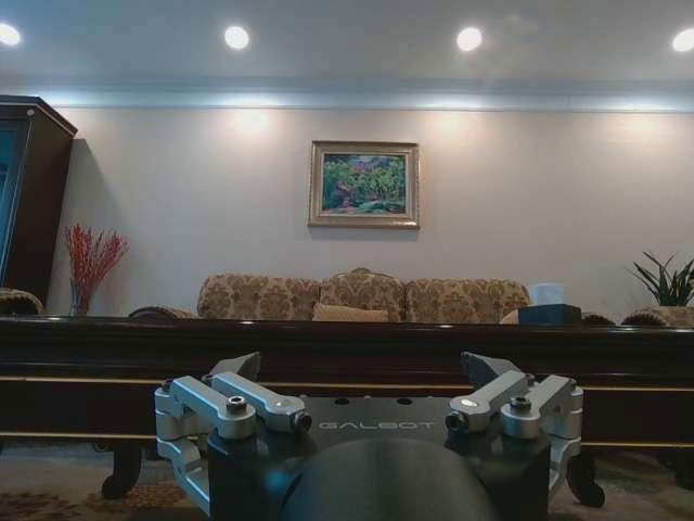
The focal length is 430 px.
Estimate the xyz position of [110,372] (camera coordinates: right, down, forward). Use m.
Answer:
(-0.406, 0.192, 0.737)

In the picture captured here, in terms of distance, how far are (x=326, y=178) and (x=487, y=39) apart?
1456 millimetres

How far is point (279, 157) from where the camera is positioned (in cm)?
322.2

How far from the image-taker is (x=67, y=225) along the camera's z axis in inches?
122.07

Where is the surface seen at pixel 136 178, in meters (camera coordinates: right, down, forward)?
(-1.555, -0.637, 3.190)

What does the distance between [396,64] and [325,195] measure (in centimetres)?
111.7

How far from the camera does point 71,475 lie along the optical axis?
5.206 ft

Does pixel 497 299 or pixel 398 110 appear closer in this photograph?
pixel 497 299

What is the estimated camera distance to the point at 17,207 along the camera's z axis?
271.9cm

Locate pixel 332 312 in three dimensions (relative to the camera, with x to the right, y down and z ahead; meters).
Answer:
(-0.058, 0.296, 2.569)

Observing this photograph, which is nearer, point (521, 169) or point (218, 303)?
point (218, 303)

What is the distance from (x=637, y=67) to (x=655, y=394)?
335.5 cm

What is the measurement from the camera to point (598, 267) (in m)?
2.998

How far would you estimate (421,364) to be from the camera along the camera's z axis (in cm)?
73.8

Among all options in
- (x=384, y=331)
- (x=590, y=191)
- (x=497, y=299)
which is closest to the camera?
(x=384, y=331)

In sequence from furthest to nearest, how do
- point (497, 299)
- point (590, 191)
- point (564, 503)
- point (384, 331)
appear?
1. point (590, 191)
2. point (497, 299)
3. point (564, 503)
4. point (384, 331)

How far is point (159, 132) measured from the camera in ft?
10.751

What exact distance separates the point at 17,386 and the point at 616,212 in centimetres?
354.8

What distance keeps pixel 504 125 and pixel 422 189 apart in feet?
2.779

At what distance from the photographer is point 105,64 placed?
3197 millimetres

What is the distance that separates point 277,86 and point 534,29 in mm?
1868

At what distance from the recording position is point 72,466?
170.3 centimetres

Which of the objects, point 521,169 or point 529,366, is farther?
point 521,169
